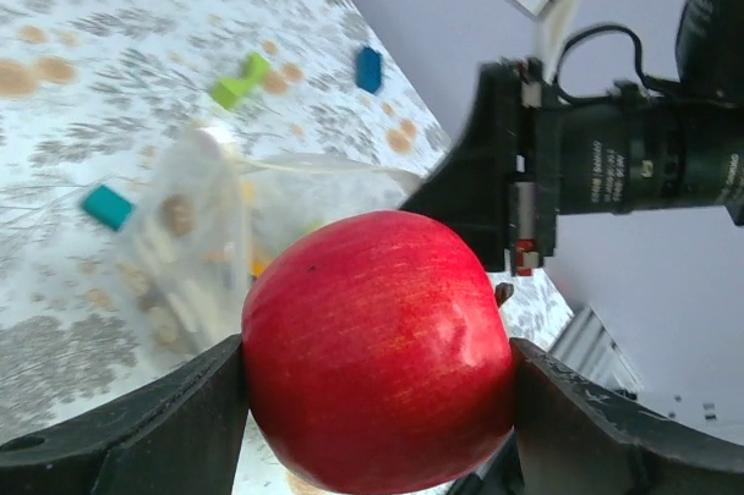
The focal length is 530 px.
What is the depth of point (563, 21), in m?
0.227
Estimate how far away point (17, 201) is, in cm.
39.5
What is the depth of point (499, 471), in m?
0.559
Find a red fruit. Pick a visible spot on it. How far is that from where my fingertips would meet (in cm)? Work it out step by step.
Where the fingertips would meet: pixel (379, 349), depth ≈ 14.9 cm
Red fruit: pixel (378, 357), depth ≈ 11.7 cm
Ahead = object depth - fingertip depth = 11.7 - 14.9 = -3.2 cm
Right of the fingertips ≈ 0.0 cm
Down from the fingertips ≈ -0.2 cm
Total distance = √(ahead² + right² + down²) = √((-3.2)² + 0.0² + (-0.2)²) = 3.2 cm
